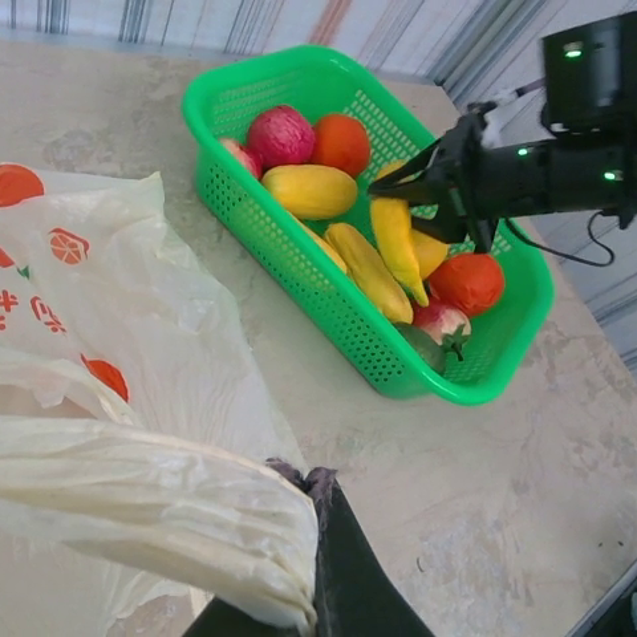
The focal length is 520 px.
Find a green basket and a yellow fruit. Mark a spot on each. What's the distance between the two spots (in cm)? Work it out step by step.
Green basket: at (319, 80), depth: about 57.6 cm
Yellow fruit: at (309, 191), depth: about 50.9 cm
Difference in the image plane: about 14.2 cm
Depth difference = 57.6 - 50.9 = 6.7 cm
Straight-line distance = sqrt(difference in the image plane^2 + depth difference^2) = sqrt(14.2^2 + 6.7^2) = 15.7 cm
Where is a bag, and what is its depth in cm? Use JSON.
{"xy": [59, 319], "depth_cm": 35.0}
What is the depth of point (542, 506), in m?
0.518
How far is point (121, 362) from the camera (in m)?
0.359
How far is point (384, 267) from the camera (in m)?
0.507
